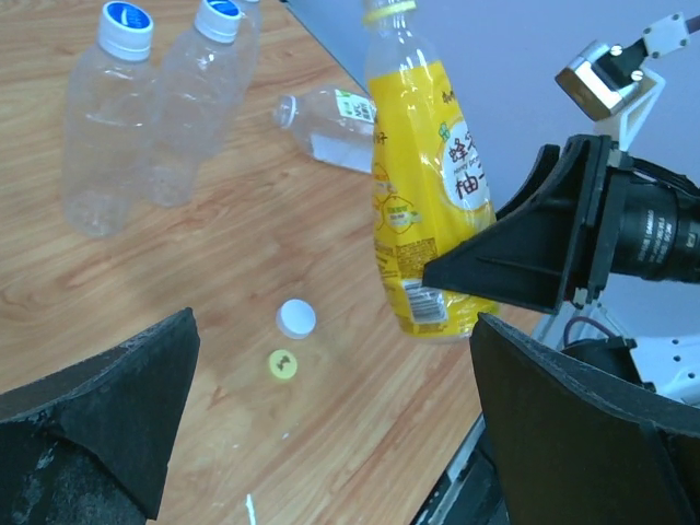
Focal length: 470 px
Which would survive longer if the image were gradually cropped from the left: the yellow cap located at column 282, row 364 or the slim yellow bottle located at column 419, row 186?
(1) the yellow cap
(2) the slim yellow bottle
2
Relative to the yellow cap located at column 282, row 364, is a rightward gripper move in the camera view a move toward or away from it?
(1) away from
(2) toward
1
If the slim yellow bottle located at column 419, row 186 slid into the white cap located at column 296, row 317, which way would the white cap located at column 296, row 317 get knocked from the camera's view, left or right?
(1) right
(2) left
2
